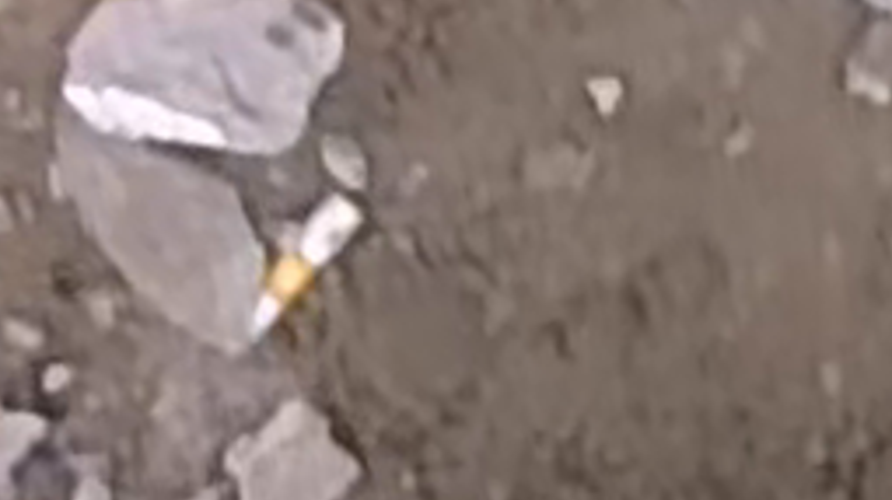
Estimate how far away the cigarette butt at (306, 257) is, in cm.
48.5
